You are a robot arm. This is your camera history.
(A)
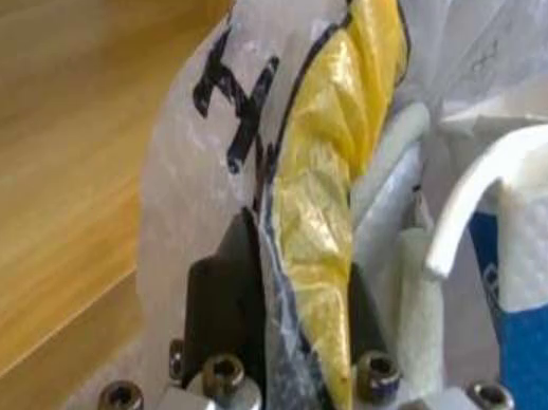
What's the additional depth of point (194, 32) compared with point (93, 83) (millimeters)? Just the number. 120
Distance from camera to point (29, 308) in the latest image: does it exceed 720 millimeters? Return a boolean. False
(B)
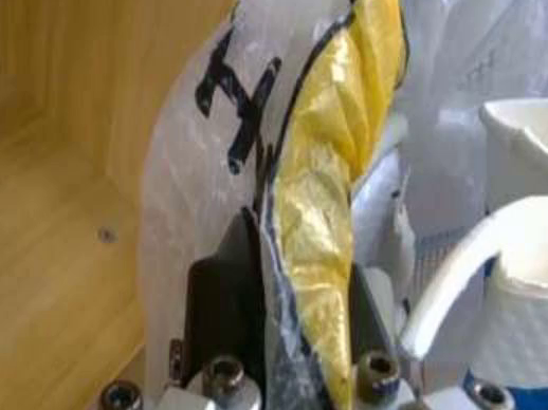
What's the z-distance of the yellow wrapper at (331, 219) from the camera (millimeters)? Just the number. 121
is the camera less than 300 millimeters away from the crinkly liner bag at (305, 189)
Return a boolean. True
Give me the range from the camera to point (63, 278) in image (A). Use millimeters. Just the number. 371
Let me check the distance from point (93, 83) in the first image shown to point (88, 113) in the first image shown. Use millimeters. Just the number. 39
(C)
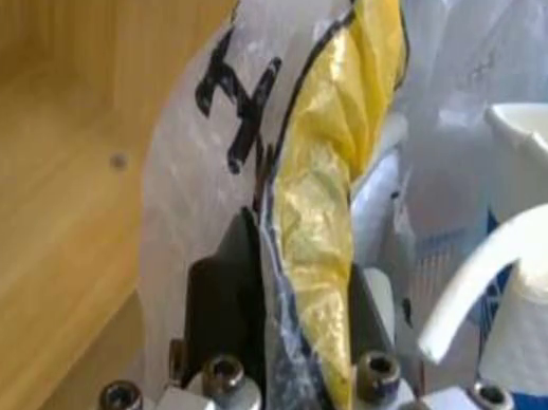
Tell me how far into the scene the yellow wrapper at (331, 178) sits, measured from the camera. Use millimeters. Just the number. 123
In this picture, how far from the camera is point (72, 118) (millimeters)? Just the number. 420
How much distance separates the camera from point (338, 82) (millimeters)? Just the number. 126
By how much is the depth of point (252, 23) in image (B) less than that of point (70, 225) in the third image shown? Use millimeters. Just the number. 218
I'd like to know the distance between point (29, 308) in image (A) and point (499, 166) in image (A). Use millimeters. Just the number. 311
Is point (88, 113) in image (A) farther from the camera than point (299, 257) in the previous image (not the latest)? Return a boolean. True
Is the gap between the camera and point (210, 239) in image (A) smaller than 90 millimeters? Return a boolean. False
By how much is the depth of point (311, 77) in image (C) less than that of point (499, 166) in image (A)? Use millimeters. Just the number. 28
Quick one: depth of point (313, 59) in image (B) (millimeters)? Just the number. 127
